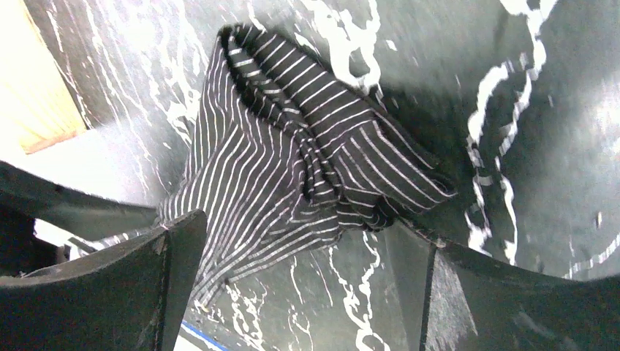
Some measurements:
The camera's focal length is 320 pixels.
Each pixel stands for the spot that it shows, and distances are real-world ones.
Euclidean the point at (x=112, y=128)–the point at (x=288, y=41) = 19.3 cm.
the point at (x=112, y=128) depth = 25.2 cm.
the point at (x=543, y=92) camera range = 9.6 cm.
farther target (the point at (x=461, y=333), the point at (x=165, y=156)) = The point at (x=165, y=156).
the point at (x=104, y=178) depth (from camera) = 31.8 cm.
